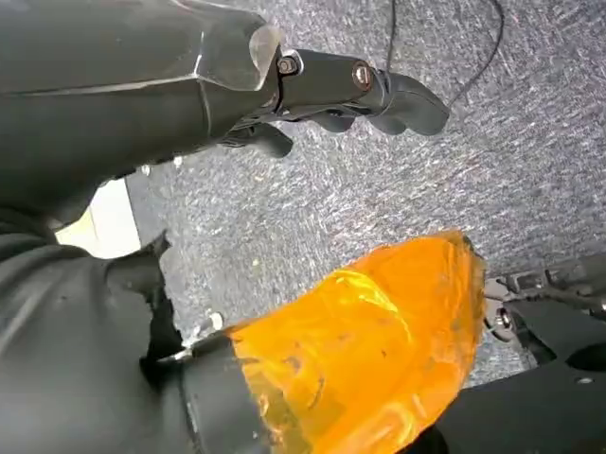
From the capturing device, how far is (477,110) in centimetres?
56.0

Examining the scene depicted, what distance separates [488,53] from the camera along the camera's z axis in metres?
0.54

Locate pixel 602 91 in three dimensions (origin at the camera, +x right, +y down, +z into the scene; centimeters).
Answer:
(36.0, -16.4, 45.0)

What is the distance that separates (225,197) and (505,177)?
662 millimetres

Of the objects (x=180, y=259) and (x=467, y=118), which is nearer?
(x=467, y=118)

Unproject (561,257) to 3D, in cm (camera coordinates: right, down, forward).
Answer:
(33.7, 4.0, 49.6)

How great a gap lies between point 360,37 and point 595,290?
537 millimetres

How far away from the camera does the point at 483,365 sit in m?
0.59

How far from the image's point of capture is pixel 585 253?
1.561 ft

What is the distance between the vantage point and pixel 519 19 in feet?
1.68

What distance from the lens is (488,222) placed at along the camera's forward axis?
22.12 inches

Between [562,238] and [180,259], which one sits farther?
[180,259]

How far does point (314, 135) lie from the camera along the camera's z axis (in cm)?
79.1

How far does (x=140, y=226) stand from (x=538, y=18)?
1.22 meters

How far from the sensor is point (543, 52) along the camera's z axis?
49.4 centimetres

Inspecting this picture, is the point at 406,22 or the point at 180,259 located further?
the point at 180,259

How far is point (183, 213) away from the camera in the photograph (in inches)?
45.51

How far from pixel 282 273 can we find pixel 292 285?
0.120ft

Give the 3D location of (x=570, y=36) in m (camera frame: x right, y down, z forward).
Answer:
(0.332, -0.238, 0.470)

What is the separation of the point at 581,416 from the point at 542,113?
0.48 metres

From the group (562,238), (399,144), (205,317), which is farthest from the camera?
(205,317)

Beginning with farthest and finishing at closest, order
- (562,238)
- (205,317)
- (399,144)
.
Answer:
(205,317), (399,144), (562,238)

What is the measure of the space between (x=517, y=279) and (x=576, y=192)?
136 millimetres
